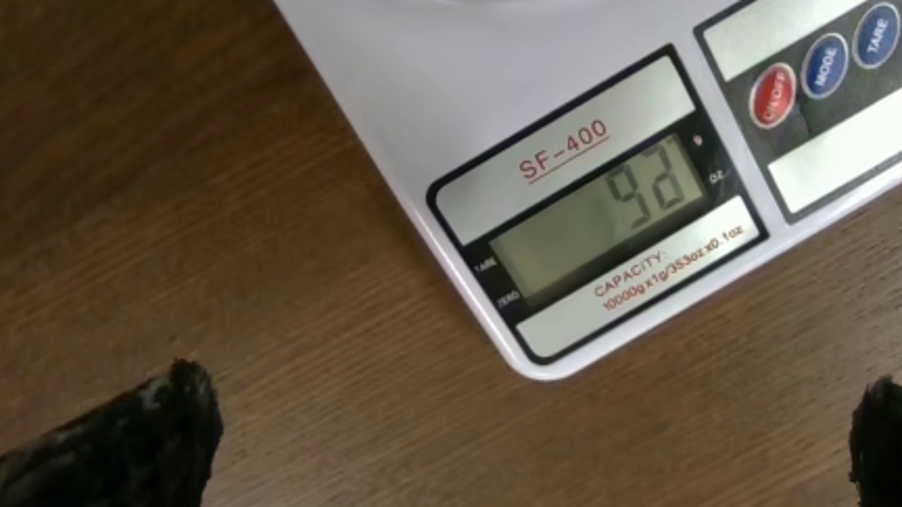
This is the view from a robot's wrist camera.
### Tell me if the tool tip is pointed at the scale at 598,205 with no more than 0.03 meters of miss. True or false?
True

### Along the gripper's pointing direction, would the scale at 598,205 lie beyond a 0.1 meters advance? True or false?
False

